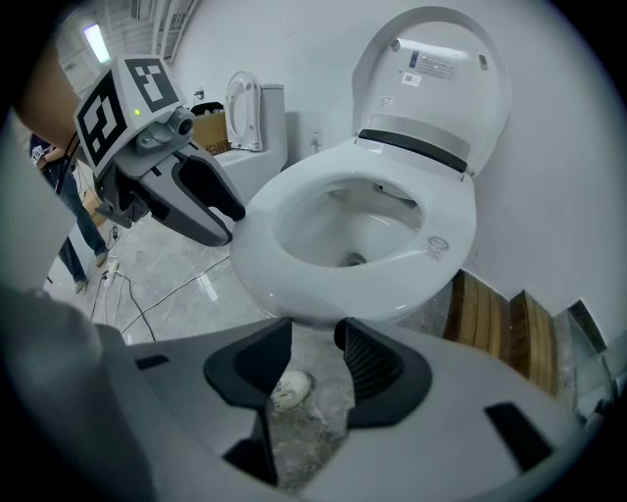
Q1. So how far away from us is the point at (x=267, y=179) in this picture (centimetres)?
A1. Its depth is about 76.3 cm.

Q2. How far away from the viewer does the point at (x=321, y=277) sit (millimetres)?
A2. Estimated at 137 mm.

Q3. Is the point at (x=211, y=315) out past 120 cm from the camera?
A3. No

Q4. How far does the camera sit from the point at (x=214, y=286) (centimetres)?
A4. Around 56.9 cm.

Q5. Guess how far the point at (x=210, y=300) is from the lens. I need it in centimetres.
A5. I'd say 52.2 cm.

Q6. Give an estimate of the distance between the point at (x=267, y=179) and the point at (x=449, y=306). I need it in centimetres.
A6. My estimate is 110.7 cm.

